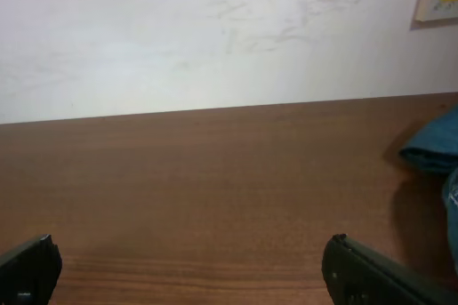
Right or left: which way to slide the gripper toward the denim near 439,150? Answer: right
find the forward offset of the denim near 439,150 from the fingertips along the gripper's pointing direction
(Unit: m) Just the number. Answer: 0.223
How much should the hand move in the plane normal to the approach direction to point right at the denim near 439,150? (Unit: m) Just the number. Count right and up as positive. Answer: 0.283, -0.071
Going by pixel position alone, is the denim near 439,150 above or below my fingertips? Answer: above
